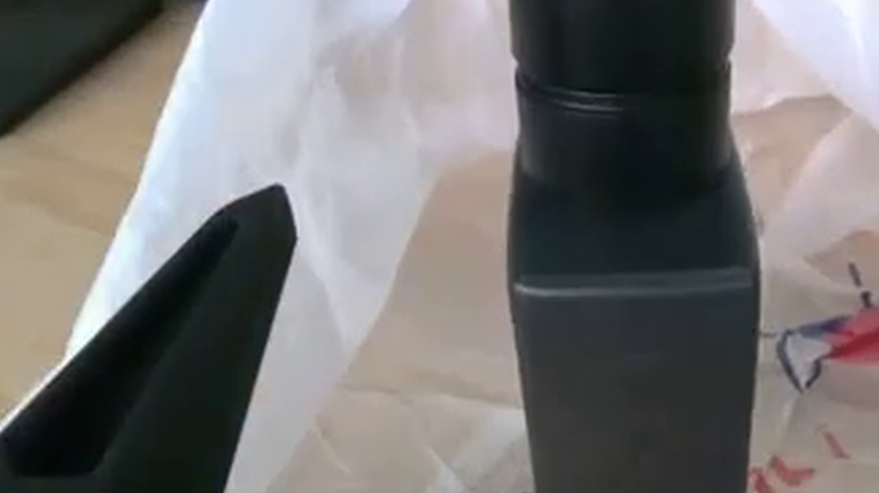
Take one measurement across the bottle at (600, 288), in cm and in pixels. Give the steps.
Real size ≈ 3.2 cm
Edges: (510, 288), (759, 288)
Apparent size = 759 - 510 = 249 px
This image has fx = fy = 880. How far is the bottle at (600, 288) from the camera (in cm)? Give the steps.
Distance = focal length × real size / apparent size = 880 × 3.2 / 249 = 11.3 cm
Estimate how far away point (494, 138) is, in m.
0.287
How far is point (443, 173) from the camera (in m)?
0.278
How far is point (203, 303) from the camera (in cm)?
9.4
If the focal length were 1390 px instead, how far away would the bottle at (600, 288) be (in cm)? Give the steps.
Distance = focal length × real size / apparent size = 1390 × 3.2 / 249 = 17.9 cm
